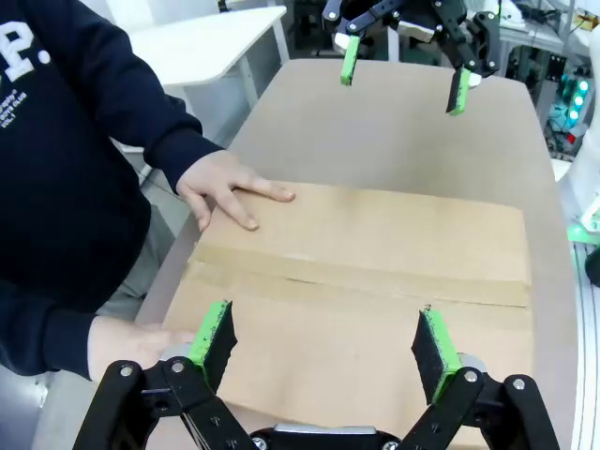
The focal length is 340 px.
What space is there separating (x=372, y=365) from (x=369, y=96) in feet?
1.80

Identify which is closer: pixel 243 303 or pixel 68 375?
pixel 243 303

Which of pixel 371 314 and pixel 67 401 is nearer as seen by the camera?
pixel 371 314

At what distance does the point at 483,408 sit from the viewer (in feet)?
0.28

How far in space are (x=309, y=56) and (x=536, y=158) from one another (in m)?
2.32

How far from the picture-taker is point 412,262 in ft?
0.99

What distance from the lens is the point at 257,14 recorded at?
3.648 ft

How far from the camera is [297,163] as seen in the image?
56.2 cm

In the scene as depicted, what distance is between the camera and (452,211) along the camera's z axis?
327mm

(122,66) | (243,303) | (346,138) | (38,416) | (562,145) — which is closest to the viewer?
(243,303)

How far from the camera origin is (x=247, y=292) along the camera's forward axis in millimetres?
318

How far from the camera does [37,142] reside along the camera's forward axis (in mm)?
328

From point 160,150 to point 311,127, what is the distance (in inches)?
12.00

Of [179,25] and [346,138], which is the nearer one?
[346,138]

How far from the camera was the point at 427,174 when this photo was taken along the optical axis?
501 mm

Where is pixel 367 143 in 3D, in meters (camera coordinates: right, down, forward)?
(0.116, -0.147, 0.562)

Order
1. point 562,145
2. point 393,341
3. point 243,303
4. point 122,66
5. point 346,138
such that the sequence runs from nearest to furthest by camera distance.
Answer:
point 393,341 → point 243,303 → point 122,66 → point 346,138 → point 562,145

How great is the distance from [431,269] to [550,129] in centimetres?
194.4

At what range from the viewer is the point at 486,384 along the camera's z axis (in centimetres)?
9.2

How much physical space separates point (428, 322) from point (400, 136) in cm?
49.9

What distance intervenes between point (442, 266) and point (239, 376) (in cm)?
20.6

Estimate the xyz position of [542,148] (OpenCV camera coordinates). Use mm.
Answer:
(437, -147, 494)

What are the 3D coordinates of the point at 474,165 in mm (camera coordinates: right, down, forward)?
(283, -105, 497)
